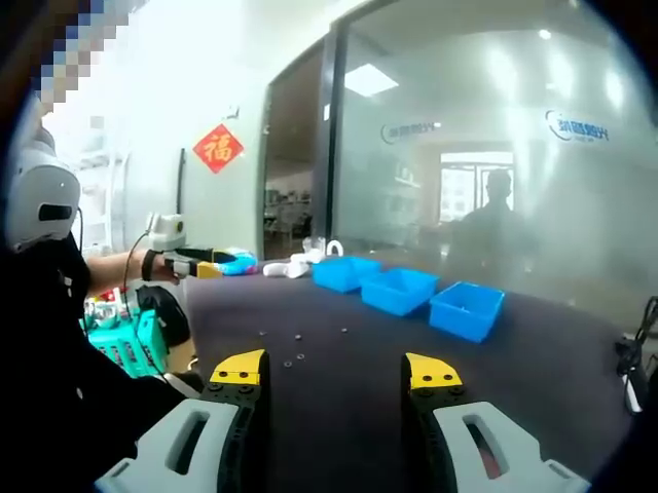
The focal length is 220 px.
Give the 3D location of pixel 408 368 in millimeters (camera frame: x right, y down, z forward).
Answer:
(33, 55, 90)

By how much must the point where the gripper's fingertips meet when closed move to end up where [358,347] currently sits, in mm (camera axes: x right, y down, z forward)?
(16, 83, 170)

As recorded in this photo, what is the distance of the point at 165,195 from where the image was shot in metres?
1.273

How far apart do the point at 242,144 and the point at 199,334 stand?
5.753 feet

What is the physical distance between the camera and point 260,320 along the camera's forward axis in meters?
0.362

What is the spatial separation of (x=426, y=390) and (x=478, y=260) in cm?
64.5

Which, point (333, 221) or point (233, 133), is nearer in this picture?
point (333, 221)

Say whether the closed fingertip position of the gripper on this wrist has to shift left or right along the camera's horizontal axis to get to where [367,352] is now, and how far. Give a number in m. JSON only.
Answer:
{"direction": "right", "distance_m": 0.028}

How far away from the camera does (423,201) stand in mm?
704

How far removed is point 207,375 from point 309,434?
151 mm

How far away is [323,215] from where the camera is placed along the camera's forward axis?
1.079 m

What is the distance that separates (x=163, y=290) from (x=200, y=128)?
1.327 meters

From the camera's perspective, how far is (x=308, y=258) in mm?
767

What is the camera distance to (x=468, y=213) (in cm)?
58.3

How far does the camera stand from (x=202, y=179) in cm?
143.2

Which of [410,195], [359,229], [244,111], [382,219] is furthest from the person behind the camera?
[244,111]

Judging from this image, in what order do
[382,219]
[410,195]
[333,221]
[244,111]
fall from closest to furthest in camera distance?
[410,195]
[382,219]
[333,221]
[244,111]

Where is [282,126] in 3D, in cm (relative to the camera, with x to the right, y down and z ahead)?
(-46.2, -102.0, 149.9)

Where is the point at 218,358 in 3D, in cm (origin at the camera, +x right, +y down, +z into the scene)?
(-16.9, 14.7, 24.4)

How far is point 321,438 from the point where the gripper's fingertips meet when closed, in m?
0.119

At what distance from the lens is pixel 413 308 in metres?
0.418

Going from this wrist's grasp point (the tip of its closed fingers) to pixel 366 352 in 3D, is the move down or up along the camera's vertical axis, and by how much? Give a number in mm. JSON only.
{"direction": "down", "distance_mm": 85}

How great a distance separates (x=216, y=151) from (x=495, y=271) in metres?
1.956

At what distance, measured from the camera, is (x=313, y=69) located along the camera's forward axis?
1.130m

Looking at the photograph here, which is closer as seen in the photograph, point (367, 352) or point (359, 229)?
point (367, 352)

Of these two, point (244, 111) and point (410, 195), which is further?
point (244, 111)

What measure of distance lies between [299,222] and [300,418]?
4.640ft
